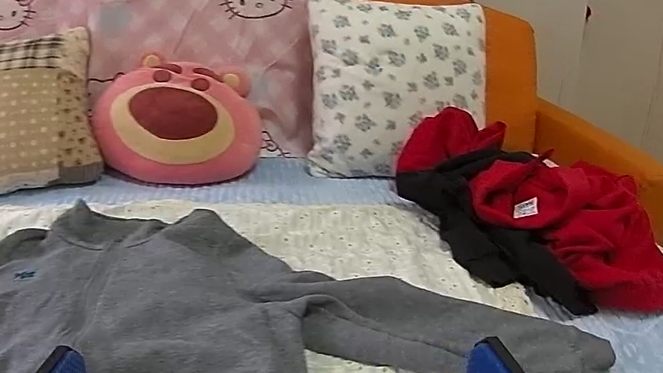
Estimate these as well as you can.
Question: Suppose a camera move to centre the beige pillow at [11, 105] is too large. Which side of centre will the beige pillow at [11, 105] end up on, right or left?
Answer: right

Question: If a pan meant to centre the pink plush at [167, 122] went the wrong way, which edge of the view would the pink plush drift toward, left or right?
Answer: left

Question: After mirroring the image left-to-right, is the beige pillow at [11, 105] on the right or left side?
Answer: right

